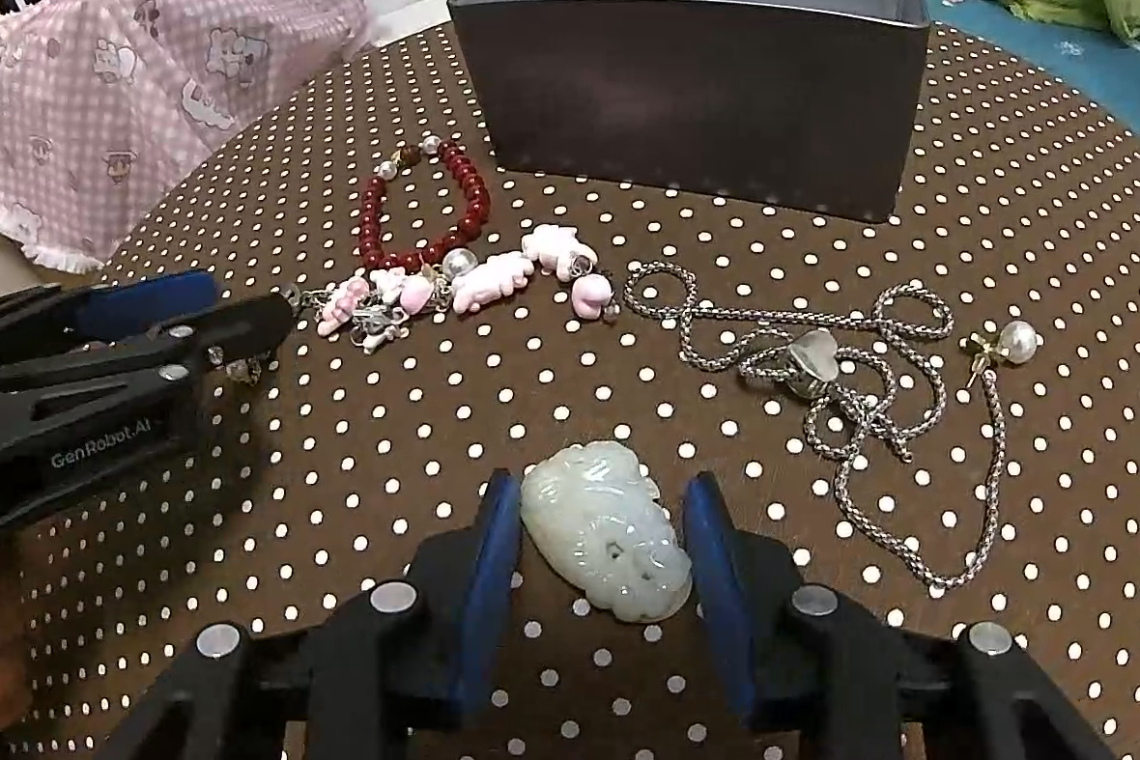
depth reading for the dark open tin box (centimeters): 16.1
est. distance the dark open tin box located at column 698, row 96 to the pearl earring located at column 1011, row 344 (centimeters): 11.3
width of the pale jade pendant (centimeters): 2.8
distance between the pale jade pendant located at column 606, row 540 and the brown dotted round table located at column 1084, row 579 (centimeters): 11.6
